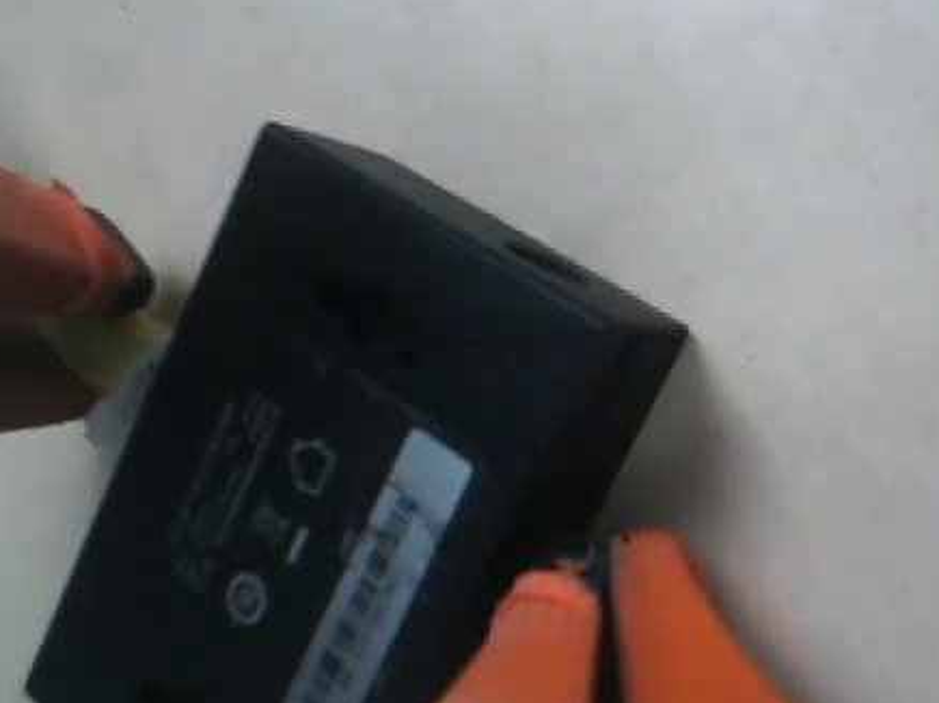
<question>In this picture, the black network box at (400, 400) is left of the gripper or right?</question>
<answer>Left.</answer>
